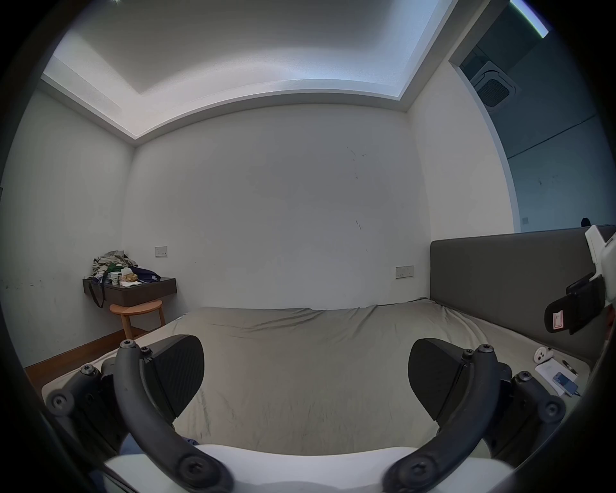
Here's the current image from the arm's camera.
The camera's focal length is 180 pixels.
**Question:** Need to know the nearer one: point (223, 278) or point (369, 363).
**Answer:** The nearer to the camera, of point (223, 278) and point (369, 363), is point (369, 363).

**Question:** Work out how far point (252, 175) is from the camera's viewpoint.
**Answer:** From the lens, point (252, 175) is about 1.40 m away.

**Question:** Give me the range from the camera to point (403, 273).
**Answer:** The distance between the camera and point (403, 273) comes out to 1.37 m.

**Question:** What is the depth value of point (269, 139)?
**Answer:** From the lens, point (269, 139) is about 1.41 m away.

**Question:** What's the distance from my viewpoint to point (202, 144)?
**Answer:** The camera is separated from point (202, 144) by 1.41 m.

